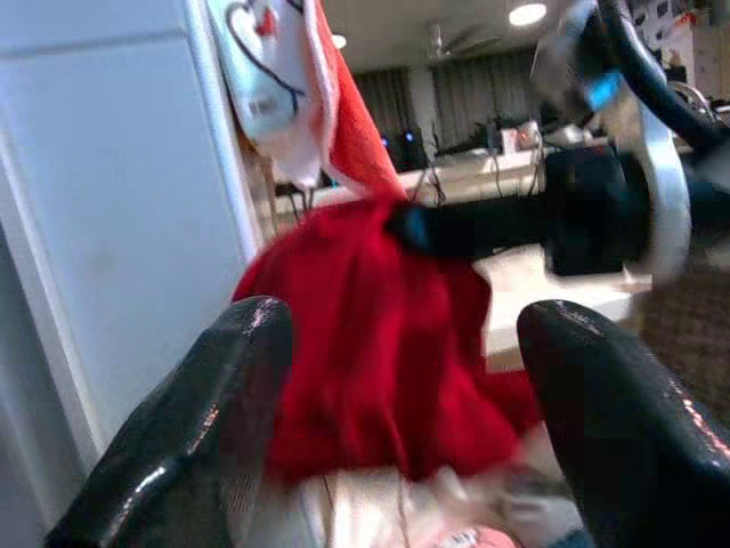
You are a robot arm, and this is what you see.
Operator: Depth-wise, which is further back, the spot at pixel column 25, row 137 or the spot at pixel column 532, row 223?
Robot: The spot at pixel column 25, row 137.
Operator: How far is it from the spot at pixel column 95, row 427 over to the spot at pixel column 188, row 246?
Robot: 13.4 cm.
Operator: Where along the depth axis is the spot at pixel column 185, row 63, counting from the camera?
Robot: 30.0 cm.
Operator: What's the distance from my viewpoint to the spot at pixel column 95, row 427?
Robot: 30.3 cm.
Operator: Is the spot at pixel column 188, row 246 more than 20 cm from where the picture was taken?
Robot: Yes.
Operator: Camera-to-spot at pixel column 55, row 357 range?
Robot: 29.4 cm.
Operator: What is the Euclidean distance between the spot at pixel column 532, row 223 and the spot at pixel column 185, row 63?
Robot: 24.2 cm.
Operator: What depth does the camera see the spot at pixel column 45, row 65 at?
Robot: 27.7 cm.
